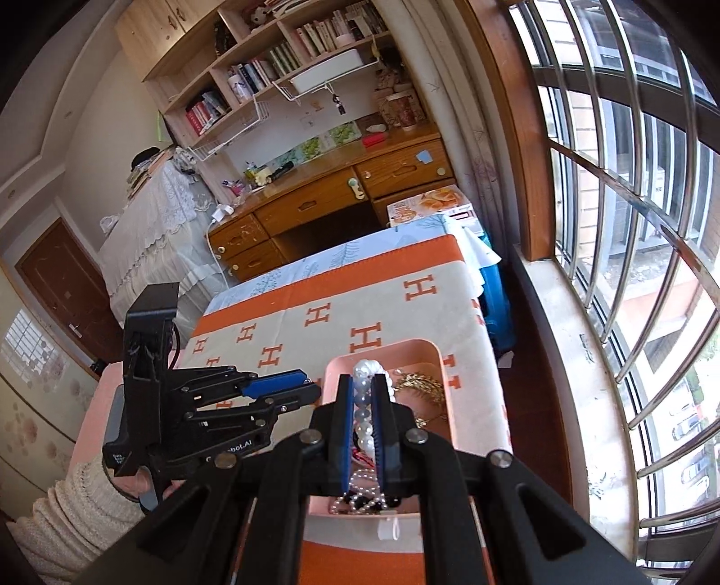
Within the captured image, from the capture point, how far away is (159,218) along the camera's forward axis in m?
1.19

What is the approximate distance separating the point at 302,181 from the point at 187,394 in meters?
0.99

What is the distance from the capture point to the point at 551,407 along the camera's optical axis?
672mm

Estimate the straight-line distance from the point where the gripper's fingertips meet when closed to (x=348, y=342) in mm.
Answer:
258

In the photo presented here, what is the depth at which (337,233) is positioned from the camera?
126.9cm

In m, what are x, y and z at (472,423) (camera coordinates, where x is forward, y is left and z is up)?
(0.238, -0.109, -0.111)

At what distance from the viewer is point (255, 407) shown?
6.91 inches

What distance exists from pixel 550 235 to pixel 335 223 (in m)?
0.91

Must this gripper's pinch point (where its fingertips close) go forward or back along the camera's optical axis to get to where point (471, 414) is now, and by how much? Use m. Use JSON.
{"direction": "forward", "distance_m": 0.115}

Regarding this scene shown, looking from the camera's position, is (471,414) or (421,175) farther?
(421,175)

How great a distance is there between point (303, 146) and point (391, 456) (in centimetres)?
162.7

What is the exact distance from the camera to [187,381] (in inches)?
7.69

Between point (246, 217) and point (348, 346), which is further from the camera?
point (246, 217)

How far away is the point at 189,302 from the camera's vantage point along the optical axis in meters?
1.43

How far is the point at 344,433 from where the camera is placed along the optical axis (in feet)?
0.25

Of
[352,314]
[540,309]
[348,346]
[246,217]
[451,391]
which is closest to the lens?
[451,391]

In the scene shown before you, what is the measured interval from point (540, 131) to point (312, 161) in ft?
3.61

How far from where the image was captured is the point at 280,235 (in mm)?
1224

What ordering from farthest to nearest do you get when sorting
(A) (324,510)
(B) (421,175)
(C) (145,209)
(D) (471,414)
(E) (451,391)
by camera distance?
(C) (145,209) > (B) (421,175) > (E) (451,391) > (D) (471,414) > (A) (324,510)

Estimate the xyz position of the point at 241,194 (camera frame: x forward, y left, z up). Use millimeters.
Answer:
(1361, 676, 660)

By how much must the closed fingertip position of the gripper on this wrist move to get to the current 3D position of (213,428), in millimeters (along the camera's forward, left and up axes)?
(21, 98, -41)

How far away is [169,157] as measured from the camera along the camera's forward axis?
3.489ft

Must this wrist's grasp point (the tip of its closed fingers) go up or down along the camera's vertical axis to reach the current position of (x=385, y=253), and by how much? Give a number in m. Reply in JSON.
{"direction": "up", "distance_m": 0.141}

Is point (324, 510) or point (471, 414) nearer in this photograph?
point (324, 510)

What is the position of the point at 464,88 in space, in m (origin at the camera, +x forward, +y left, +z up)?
(0.599, -0.320, 0.684)

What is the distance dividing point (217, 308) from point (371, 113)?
1.21 m

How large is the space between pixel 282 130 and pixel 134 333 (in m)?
1.57
